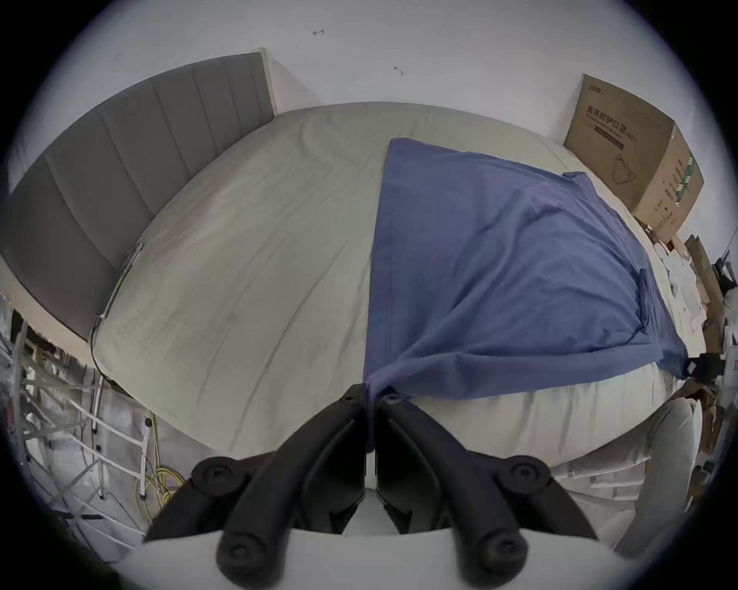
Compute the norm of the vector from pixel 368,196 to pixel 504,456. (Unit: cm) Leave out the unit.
31.5
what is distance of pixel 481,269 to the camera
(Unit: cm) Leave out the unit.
19.7
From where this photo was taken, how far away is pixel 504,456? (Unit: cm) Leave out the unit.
11.5
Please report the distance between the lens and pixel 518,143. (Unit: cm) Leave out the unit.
47.7
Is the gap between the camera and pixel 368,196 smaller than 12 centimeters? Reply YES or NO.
NO
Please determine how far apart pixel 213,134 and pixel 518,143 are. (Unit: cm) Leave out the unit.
95.9
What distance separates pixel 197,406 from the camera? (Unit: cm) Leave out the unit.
13.7
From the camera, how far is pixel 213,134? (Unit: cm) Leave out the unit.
43.8
